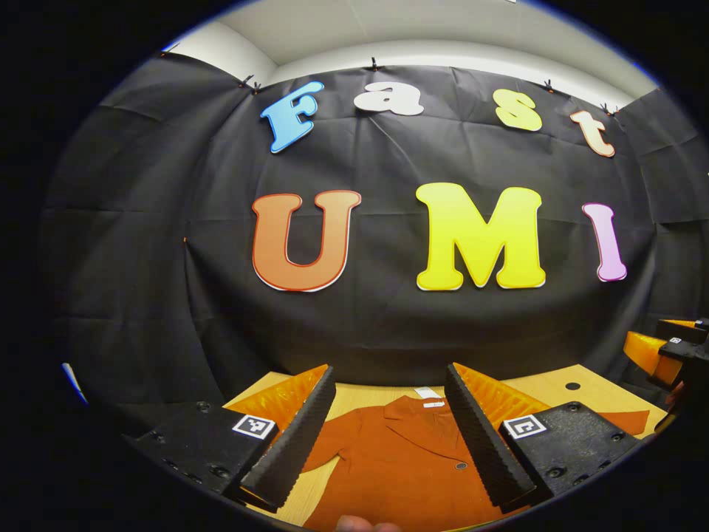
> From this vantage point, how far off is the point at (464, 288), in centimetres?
51.9 centimetres
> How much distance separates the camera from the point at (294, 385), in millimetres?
116 millimetres
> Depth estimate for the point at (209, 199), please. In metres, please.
0.659 metres
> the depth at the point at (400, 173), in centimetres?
57.1 centimetres
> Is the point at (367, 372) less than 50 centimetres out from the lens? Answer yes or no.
no
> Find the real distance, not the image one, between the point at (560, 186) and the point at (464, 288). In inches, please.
18.9 inches
